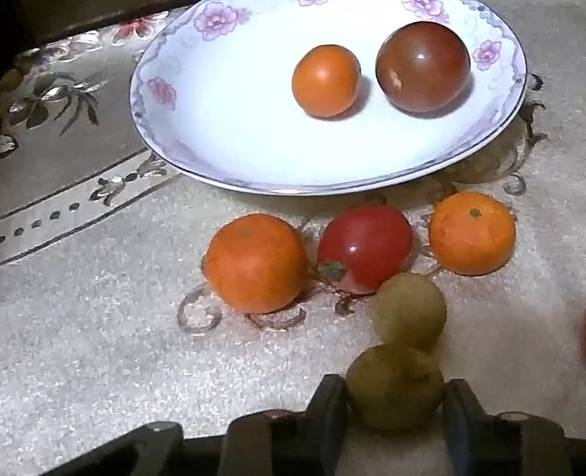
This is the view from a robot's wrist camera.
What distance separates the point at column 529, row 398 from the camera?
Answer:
Around 15.7 centimeters.
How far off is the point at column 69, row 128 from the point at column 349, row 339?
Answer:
roughly 20.3 centimeters
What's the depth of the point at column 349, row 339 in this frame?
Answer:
Maybe 18.1 centimeters.
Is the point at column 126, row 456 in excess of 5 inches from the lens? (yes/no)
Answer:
no
